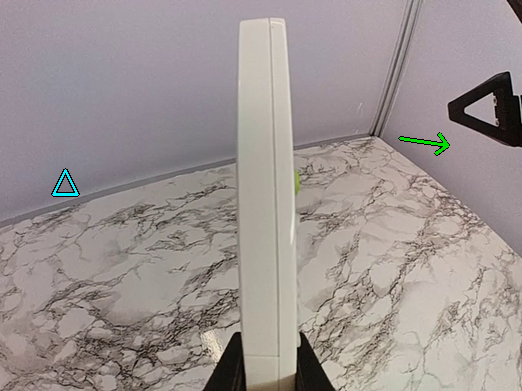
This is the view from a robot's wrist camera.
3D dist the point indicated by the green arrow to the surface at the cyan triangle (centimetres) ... 92.5
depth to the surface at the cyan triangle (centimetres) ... 44.1
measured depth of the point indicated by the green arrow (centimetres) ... 63.8
